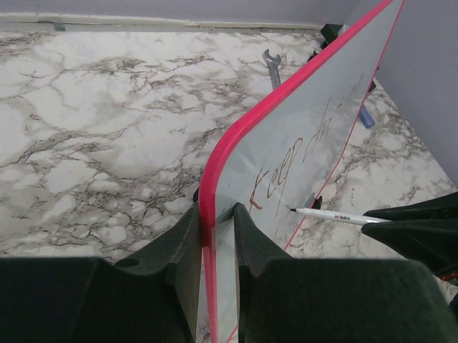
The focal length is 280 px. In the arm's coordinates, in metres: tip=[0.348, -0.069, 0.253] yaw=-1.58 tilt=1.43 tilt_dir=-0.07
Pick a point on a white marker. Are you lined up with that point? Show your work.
White marker: at (317, 214)
Spot straight below the gripper: (218, 210)
Error right in the picture ≈ 0.140 m
Error up in the picture ≈ 0.055 m
Picture right, in the arm's axes = (cos(yaw), sin(yaw)) = (cos(-1.58), sin(-1.58)) = (-0.009, -1.000)
Picture up, in the arm's axes = (-sin(yaw), cos(yaw)) = (1.000, -0.009)
Move = error right × picture right + error up × picture up = 0.140 × (-0.009, -1.000) + 0.055 × (1.000, -0.009) = (0.054, -0.140) m
New position = tip + move = (0.348, -0.069) + (0.054, -0.140) = (0.402, -0.209) m
Distance to move = √(0.054² + (-0.140)²) = 0.150 m
Lined up (within 0.02 m)? 0.150 ≥ 0.02, so no
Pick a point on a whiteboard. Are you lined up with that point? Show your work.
Whiteboard: at (277, 156)
Spot straight below the gripper: (218, 210)
Error right in the picture ≈ 0.035 m
Error up in the picture ≈ 0.038 m
Picture right, in the arm's axes = (cos(yaw), sin(yaw)) = (cos(-1.58), sin(-1.58)) = (-0.009, -1.000)
Picture up, in the arm's axes = (-sin(yaw), cos(yaw)) = (1.000, -0.009)
Move = error right × picture right + error up × picture up = 0.035 × (-0.009, -1.000) + 0.038 × (1.000, -0.009) = (0.038, -0.035) m
New position = tip + move = (0.348, -0.069) + (0.038, -0.035) = (0.386, -0.104) m
Distance to move = √(0.038² + (-0.035)²) = 0.052 m
Lined up (within 0.02 m)? 0.052 ≥ 0.02, so no
